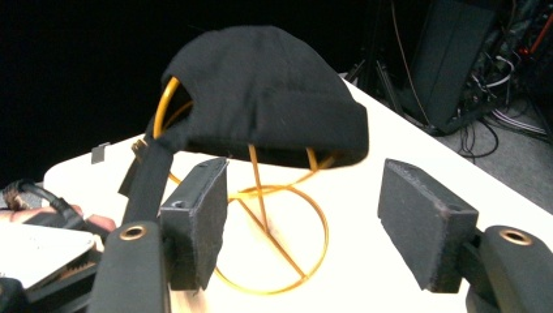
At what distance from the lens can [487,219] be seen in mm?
360

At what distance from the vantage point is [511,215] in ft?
1.185

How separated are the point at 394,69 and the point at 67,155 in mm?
1481

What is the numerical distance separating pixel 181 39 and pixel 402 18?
3.120 ft

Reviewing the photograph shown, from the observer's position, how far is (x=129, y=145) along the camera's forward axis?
51.6 cm

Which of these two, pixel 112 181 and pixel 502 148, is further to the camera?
pixel 502 148

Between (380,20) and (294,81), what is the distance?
131.0cm

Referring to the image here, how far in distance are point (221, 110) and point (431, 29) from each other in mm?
1318

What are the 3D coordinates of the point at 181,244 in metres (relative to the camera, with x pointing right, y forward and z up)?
(-0.024, 0.071, -0.022)

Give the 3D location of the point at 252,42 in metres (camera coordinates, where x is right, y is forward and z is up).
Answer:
(-0.015, 0.183, 0.074)

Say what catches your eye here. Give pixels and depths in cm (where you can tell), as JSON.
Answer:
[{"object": "gold wire stand", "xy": [274, 221]}, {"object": "cap", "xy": [268, 91], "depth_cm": 16.4}]

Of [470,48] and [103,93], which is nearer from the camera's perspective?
[103,93]

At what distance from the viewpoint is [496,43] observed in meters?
1.222

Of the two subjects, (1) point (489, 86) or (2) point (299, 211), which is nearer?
(2) point (299, 211)

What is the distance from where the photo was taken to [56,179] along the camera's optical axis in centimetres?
46.8

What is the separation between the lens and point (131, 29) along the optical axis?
2.985 feet

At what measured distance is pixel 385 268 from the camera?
32.6 cm

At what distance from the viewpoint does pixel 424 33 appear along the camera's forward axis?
1.206 m
